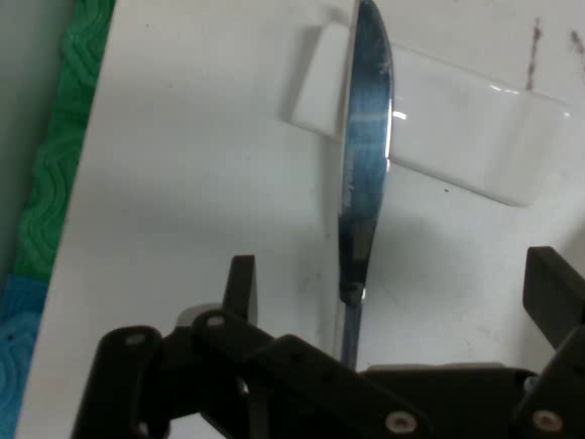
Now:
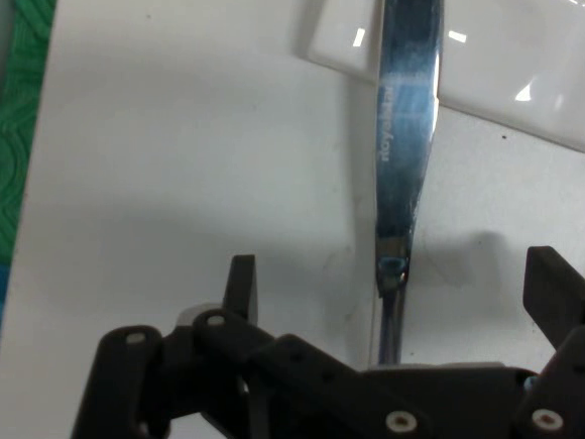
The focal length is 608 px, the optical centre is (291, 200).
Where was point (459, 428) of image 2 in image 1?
on the gripper
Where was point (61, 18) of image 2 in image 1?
[101, 84]
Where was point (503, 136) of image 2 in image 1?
[446, 190]
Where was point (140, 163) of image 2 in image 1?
[156, 199]
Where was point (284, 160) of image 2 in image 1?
[270, 201]
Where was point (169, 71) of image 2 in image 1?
[183, 127]
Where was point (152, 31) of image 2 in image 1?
[171, 96]
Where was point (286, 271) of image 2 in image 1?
[268, 291]
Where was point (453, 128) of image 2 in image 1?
[403, 181]
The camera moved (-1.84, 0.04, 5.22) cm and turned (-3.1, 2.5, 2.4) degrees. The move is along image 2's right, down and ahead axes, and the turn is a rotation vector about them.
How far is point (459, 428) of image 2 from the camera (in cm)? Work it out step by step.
Same point in image 1: it moves with the camera, so can't triangulate
Depth by eye ≈ 10.0 cm
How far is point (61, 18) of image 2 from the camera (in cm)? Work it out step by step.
Same point in image 1: (101, 84)
Lens distortion: small
With the camera's turn undone = (101, 84) rotated by (3.1, -2.5, -2.4) degrees = (63, 56)
Disparity in y = 56 − 18 = 38 px
Pixels from centre = 56 − 200 = -144 px
Depth = (focal length × move down − pixels from centre × move ahead) ÷ disparity = (608 × 0.04 − (-144) × 5.22) ÷ 38 = (24.32 − (-751.68)) ÷ 38 = 776 ÷ 38 = 20.4 cm
